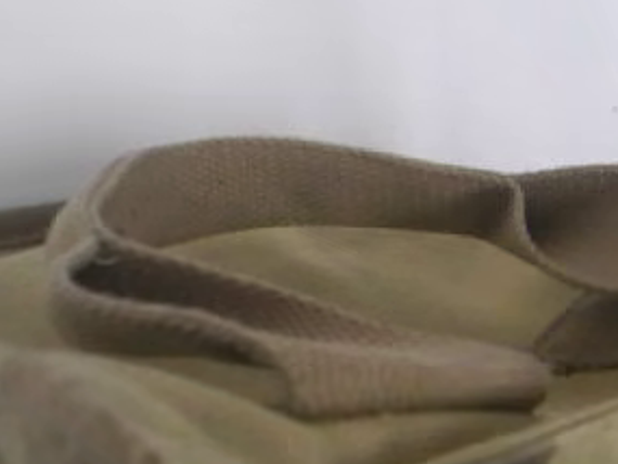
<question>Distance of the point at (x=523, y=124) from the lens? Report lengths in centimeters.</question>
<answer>40.2 cm</answer>
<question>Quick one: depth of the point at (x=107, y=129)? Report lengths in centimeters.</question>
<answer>29.7 cm</answer>
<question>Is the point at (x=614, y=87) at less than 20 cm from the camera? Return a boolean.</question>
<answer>false</answer>
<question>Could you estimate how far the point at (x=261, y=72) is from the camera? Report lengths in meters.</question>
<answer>0.330 m</answer>
